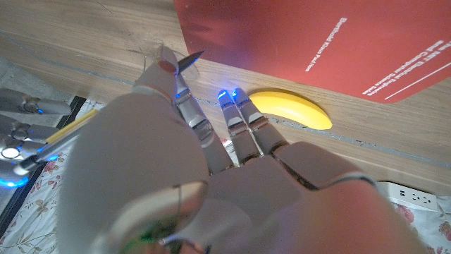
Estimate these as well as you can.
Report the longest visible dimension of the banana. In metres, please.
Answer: 0.14
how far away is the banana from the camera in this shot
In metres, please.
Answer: 0.25
